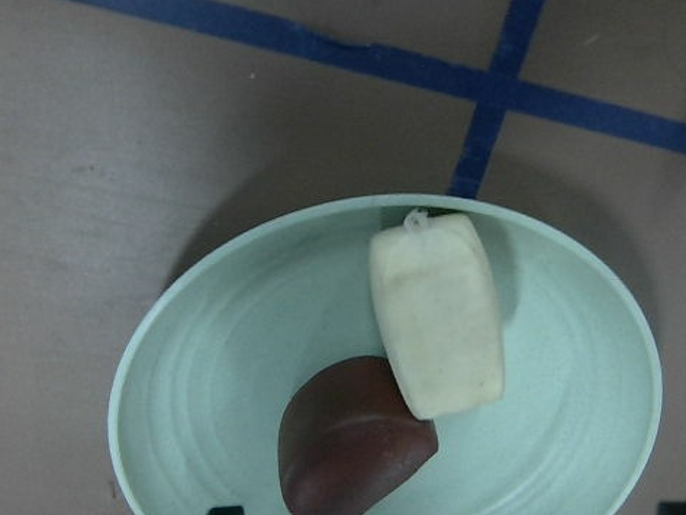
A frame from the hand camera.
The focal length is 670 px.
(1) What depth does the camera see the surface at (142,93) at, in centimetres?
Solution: 20.6
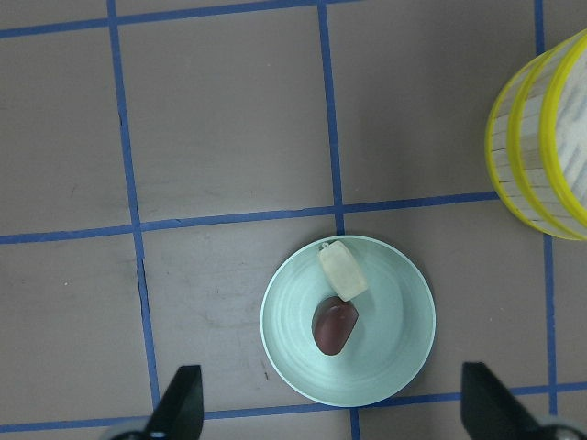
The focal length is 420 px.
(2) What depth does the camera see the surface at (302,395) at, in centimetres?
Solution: 51.7
